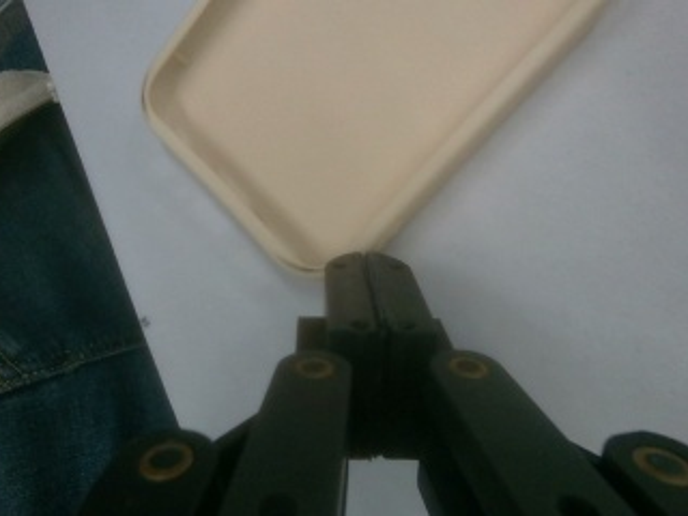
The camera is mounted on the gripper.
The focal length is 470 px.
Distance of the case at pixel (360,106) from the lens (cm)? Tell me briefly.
About 12.3 cm.
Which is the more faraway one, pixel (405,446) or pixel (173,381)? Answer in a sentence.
It's pixel (173,381).
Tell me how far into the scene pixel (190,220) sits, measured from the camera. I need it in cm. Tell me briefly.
13.5 cm or so.
